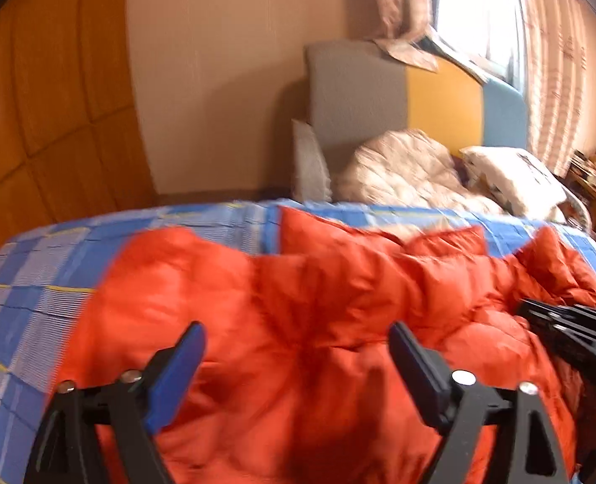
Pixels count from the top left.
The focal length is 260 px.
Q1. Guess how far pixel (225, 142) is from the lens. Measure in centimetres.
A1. It's 106.8 cm away.

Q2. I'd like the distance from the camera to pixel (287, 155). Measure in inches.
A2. Close to 44.1 in.

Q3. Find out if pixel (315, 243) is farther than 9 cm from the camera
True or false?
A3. True.

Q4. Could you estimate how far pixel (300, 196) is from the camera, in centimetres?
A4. Estimated at 50.3 cm.

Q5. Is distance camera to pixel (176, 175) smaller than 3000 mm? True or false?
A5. True.

